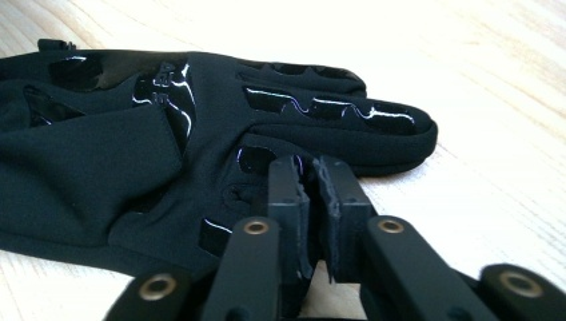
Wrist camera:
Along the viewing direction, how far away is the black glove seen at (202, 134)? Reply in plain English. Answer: About 93 mm from the camera.
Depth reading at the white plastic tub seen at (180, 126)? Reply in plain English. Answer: I don't see a white plastic tub.
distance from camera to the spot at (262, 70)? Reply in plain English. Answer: Somewhere near 101 mm.
